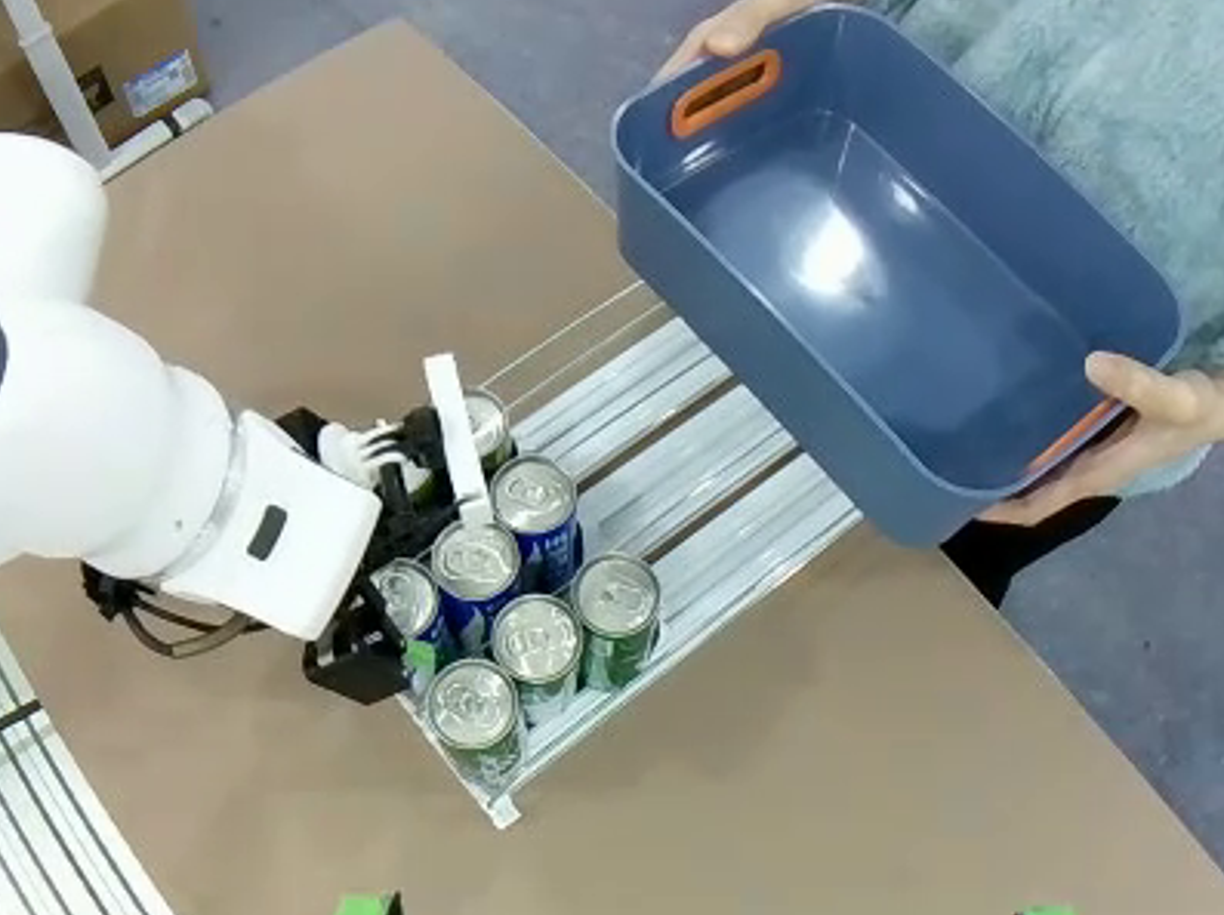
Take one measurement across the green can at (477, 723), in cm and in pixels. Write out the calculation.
True span ≈ 4.8 cm
Edge pixels: (446, 746), (517, 697)
Span in the image = √((517 − 446)² + (746 − 697)²) = 86 px
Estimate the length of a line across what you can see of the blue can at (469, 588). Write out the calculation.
True span ≈ 4.6 cm
Edge pixels: (439, 588), (519, 588)
Span in the image = 519 − 439 = 80 px
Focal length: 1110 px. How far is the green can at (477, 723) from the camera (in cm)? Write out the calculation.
Distance from the camera = focal length × true span / span in the image = 1110 × 4.8 / 86 = 62.0 cm
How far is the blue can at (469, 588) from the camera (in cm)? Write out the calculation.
Distance from the camera = focal length × true span / span in the image = 1110 × 4.6 / 80 = 63.8 cm
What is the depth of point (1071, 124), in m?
0.573
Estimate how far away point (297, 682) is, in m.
0.744
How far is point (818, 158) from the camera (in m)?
0.641
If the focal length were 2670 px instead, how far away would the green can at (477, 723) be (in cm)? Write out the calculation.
Distance from the camera = focal length × true span / span in the image = 2670 × 4.8 / 86 = 149.0 cm
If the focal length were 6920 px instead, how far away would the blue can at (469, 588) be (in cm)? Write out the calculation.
Distance from the camera = focal length × true span / span in the image = 6920 × 4.6 / 80 = 397.9 cm
